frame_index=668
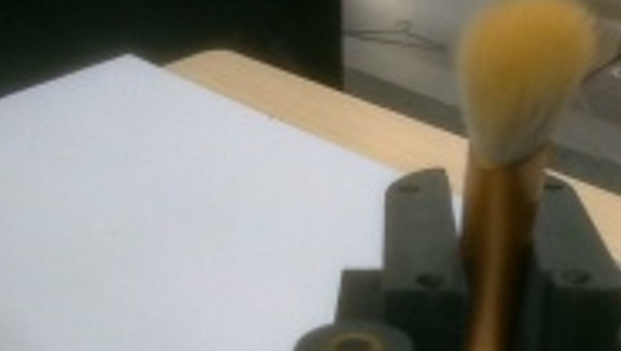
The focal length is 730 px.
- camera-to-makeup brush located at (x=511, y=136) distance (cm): 7.8
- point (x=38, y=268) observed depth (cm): 43.4
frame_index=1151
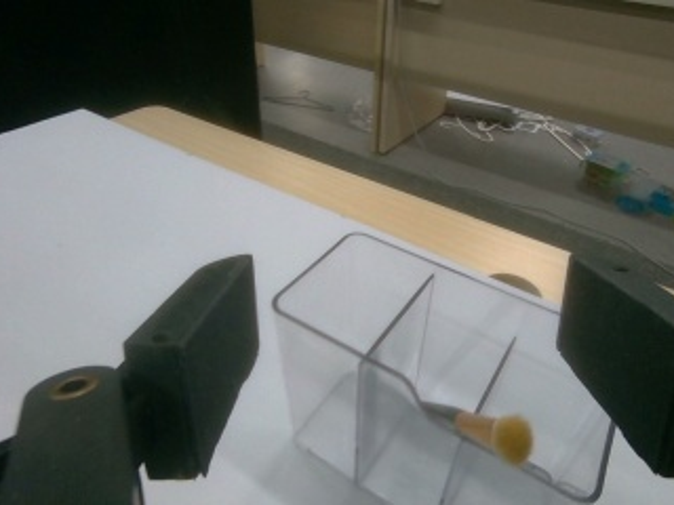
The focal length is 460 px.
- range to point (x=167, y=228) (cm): 39.0
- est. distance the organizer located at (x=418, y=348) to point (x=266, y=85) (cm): 253.0
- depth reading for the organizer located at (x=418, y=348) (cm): 21.4
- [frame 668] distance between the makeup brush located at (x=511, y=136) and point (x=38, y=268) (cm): 40.0
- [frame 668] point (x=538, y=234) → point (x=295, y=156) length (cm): 43.8
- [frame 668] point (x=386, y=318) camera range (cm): 7.7
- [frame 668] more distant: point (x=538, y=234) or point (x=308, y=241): point (x=308, y=241)
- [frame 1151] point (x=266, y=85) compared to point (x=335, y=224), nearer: point (x=335, y=224)
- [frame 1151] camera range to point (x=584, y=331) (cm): 9.1
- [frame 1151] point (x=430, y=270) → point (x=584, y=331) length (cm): 10.7
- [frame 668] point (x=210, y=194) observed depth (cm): 48.8
